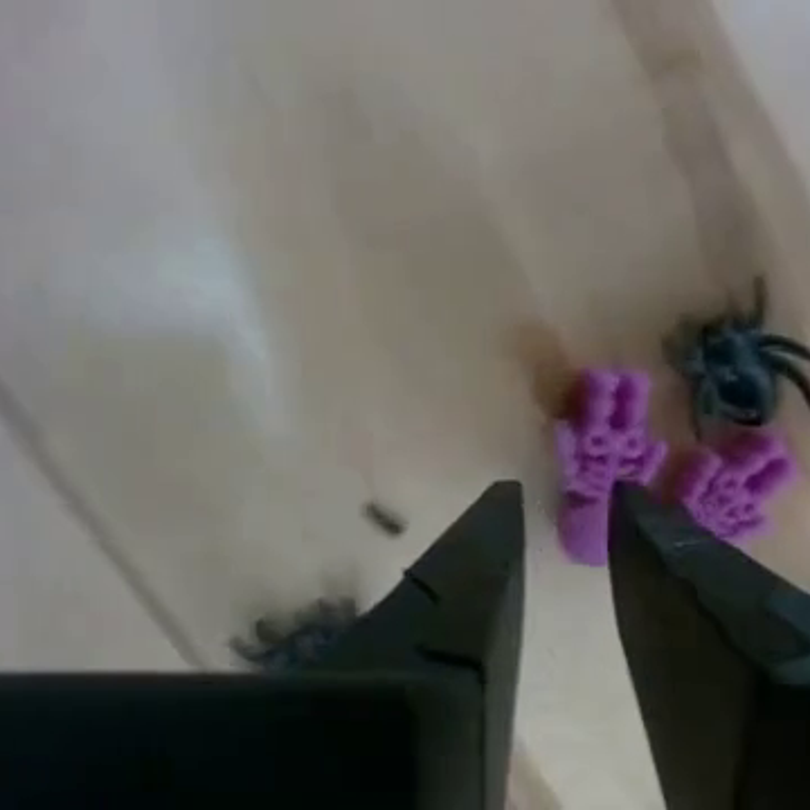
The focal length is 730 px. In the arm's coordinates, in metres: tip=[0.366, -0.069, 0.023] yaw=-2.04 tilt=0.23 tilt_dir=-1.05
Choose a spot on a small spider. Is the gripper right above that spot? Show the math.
Small spider: at (734, 361)
Spot straight below the gripper: (553, 483)
Offset right in the image ≈ 0.035 m
Offset up in the image ≈ 0.021 m
Image right, in the arm's axes = (cos(yaw), sin(yaw)) = (cos(-2.04), sin(-2.04)) = (-0.452, -0.892)
Image up, in the arm's axes = (-sin(yaw), cos(yaw)) = (0.892, -0.452)
Move = offset right × image right + offset up × image up = 0.035 × (-0.452, -0.892) + 0.021 × (0.892, -0.452) = (0.003, -0.041) m
Target = tip + move = (0.366, -0.069) + (0.003, -0.041) = (0.369, -0.110) m
Distance to move = √(0.003² + (-0.041)²) = 0.041 m
Lined up (within 0.02 m)? 0.041 ≥ 0.02, so no
